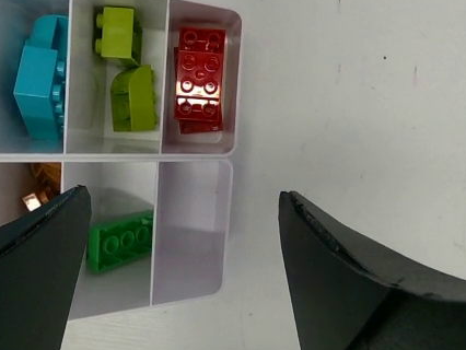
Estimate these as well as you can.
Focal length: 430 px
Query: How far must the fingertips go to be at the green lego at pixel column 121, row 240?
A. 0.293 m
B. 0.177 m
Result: B
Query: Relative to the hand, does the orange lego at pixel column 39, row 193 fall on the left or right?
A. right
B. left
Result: B
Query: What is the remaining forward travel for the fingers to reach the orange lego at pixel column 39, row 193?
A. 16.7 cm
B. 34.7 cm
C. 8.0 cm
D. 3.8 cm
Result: C
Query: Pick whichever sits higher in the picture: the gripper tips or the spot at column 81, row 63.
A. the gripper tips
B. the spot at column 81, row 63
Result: B
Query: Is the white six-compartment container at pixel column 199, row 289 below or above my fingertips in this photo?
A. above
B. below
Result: B
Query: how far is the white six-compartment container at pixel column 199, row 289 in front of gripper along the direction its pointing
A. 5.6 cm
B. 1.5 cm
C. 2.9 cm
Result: C
